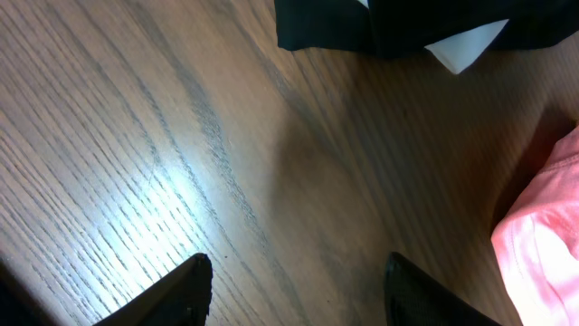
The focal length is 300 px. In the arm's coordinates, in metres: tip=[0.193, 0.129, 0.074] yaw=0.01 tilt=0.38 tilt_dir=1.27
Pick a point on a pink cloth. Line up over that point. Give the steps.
Pink cloth: at (536, 234)
Where the gripper would land: (273, 205)
Error right in the picture ≈ 0.161 m
Error up in the picture ≈ -0.018 m
Picture right, in the arm's axes = (cos(yaw), sin(yaw)) = (cos(0.01), sin(0.01)) = (1.000, 0.010)
Picture up, in the arm's axes = (-sin(yaw), cos(yaw)) = (-0.010, 1.000)
Move = error right * picture right + error up * picture up = 0.161 * (1.000, 0.010) + (-0.018) * (-0.010, 1.000) = (0.161, -0.016) m
Target = tip + move = (0.193, 0.129) + (0.161, -0.016) = (0.354, 0.113) m
Distance to move = sqrt(0.161^2 + (-0.016)^2) = 0.162 m
Lined up before the move (within 0.02 m)? 0.162 >= 0.02, so no
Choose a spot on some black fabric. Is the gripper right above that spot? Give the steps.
Black fabric: at (389, 31)
Where the gripper would land: (273, 205)
Error right in the picture ≈ 0.041 m
Error up in the picture ≈ 0.084 m
Picture right, in the arm's axes = (cos(yaw), sin(yaw)) = (cos(0.01), sin(0.01)) = (1.000, 0.010)
Picture up, in the arm's axes = (-sin(yaw), cos(yaw)) = (-0.010, 1.000)
Move = error right * picture right + error up * picture up = 0.041 * (1.000, 0.010) + 0.084 * (-0.010, 1.000) = (0.040, 0.084) m
Target = tip + move = (0.193, 0.129) + (0.040, 0.084) = (0.233, 0.213) m
Distance to move = sqrt(0.040^2 + 0.084^2) = 0.093 m
Lined up (within 0.02 m)? 0.093 >= 0.02, so no
